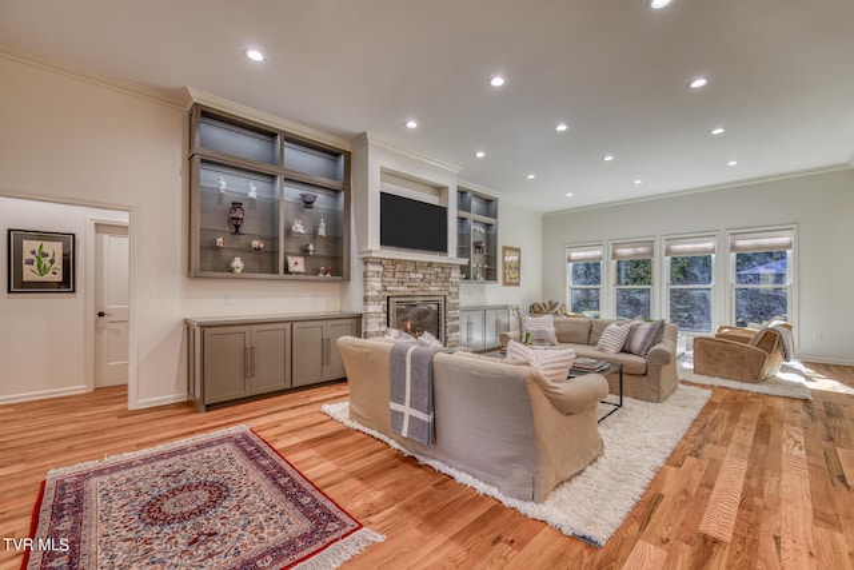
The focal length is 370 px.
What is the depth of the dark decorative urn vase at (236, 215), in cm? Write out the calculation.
Edges: (236, 201), (236, 234)
Real size ≈ 35.4 cm
Size in the image = 234 - 201 = 33 px
Depth = focal length × real size / size in the image = 370 × 35.4 / 33 = 396.9 cm
